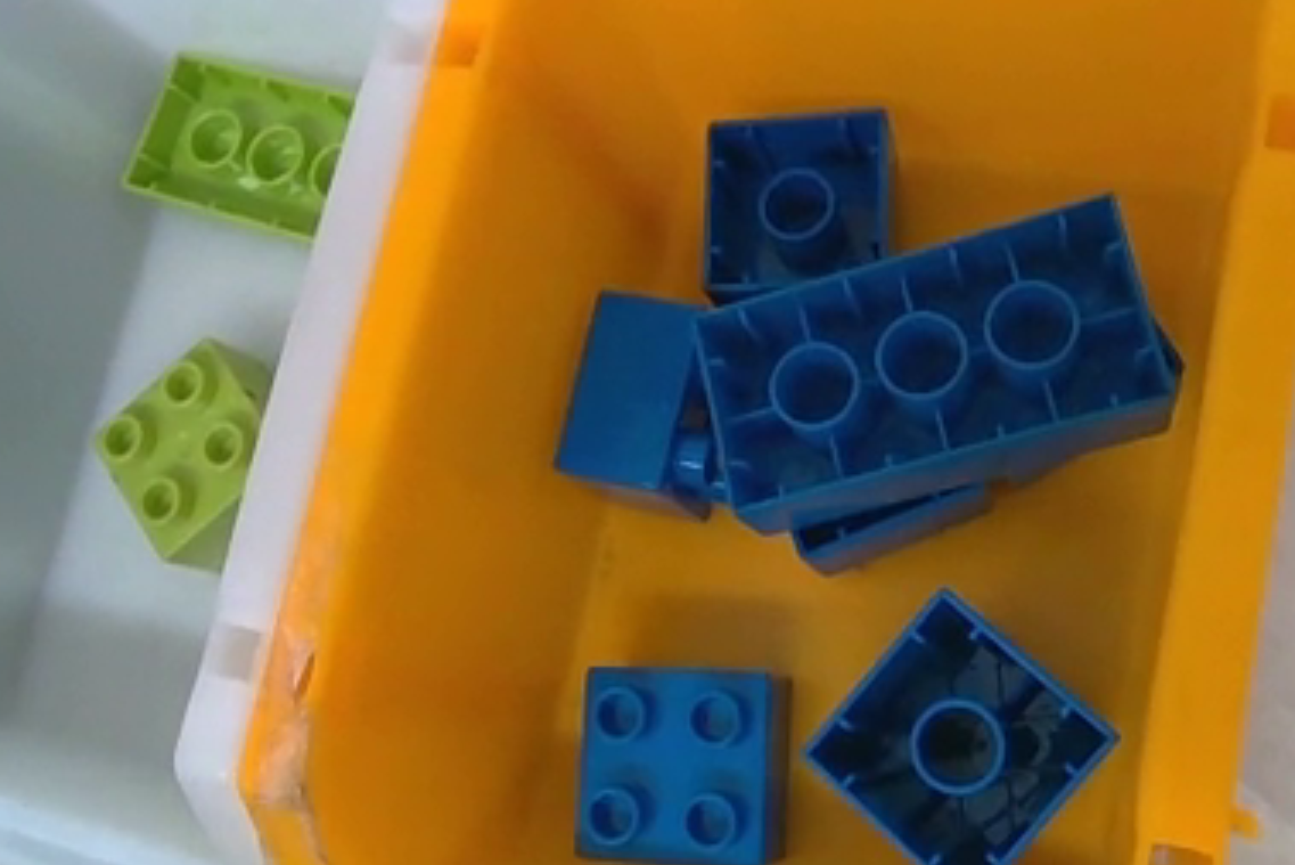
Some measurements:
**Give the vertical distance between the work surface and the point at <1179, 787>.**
77 mm.

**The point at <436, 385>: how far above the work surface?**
70 mm.

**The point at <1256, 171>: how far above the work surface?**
77 mm.

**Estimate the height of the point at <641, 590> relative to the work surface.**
0 mm.

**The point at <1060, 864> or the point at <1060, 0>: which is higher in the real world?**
The point at <1060, 0>.

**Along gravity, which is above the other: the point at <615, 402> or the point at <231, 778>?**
The point at <231, 778>.

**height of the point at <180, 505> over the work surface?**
24 mm.

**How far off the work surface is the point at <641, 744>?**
23 mm.

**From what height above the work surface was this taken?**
235 mm.

